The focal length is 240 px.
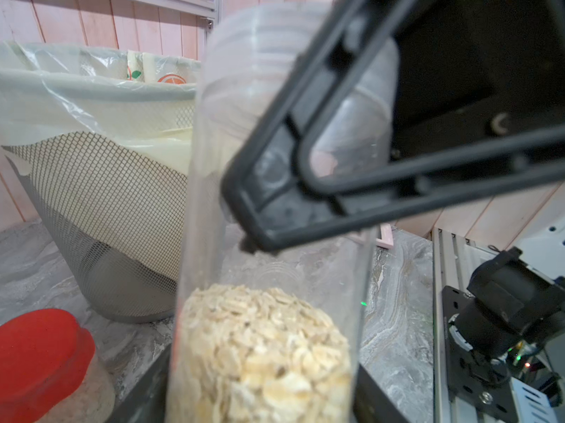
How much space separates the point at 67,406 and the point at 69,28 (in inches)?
23.15

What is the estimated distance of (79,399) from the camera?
0.160 meters

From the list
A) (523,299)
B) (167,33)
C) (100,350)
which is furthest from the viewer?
(167,33)

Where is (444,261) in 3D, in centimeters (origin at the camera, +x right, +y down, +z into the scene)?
(34.7, 10.3, 55.5)

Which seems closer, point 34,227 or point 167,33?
point 34,227

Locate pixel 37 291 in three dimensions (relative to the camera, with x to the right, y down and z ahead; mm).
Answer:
(-360, 110, 307)

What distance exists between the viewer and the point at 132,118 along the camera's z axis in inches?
6.31

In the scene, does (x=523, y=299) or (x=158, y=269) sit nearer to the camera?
(x=158, y=269)

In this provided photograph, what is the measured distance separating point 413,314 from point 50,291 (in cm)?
57.5

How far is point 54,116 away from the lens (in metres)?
0.140

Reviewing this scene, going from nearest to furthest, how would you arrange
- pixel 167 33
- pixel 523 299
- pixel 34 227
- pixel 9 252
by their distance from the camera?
pixel 523 299 → pixel 9 252 → pixel 34 227 → pixel 167 33

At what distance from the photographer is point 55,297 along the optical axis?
306 millimetres

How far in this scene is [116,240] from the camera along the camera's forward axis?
0.734ft

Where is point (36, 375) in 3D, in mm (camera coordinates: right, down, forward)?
(-165, 103, 139)

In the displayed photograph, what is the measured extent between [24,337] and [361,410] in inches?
9.18

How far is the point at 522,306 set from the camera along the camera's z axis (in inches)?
12.13

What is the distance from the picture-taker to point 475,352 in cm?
36.8

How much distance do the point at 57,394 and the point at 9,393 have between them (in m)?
0.026

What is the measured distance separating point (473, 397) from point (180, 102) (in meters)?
0.459

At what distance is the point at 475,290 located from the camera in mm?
348

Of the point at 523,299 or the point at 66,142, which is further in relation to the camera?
the point at 523,299

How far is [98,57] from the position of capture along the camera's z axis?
1.007ft

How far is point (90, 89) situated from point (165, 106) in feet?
0.151
